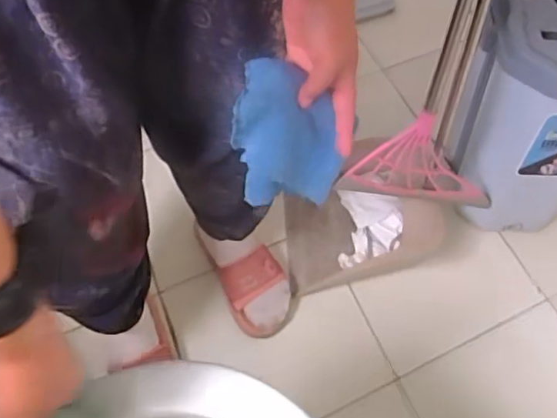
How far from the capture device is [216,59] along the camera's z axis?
59.1cm

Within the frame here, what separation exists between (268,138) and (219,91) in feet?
0.484

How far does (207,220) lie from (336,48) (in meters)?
0.451

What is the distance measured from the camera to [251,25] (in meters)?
0.567

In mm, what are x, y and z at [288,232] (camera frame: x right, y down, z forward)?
(24, 38, 1061)

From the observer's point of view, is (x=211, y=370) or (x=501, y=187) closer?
(x=211, y=370)

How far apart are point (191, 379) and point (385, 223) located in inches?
20.03

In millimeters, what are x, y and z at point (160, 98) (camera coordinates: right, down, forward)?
(-135, -133, 674)

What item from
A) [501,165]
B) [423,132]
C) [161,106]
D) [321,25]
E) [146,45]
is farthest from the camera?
[501,165]

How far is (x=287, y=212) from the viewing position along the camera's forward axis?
1078 millimetres

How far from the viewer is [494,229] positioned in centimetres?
98.0

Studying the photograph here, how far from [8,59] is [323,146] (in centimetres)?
27.8

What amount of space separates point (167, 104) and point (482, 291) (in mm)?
646

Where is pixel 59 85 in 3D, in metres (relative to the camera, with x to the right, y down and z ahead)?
(-0.192, -0.113, 0.523)

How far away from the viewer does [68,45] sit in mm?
476

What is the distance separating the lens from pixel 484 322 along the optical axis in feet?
3.244

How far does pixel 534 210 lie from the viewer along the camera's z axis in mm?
920

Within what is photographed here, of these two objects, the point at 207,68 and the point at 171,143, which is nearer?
the point at 207,68

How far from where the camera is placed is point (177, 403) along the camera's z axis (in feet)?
1.902

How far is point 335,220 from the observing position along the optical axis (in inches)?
41.72

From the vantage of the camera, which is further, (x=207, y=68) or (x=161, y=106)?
(x=161, y=106)

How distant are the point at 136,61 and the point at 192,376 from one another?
12.59 inches

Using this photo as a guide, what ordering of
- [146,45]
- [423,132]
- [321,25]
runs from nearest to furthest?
[321,25] < [146,45] < [423,132]
